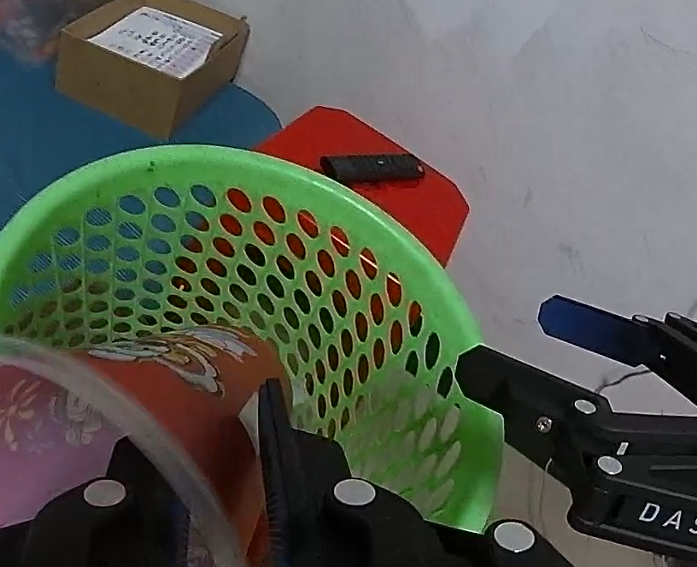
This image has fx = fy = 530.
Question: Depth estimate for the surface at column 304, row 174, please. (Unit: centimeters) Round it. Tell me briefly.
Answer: Maybe 32 centimeters.

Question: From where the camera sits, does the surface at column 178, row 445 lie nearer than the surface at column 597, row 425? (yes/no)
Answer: Yes.

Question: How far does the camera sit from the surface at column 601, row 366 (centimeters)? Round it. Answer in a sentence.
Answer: It's about 93 centimeters away.

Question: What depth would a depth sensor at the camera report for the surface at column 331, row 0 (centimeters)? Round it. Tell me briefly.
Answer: Approximately 74 centimeters.

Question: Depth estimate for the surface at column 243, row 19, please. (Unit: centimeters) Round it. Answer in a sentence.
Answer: I'd estimate 81 centimeters.

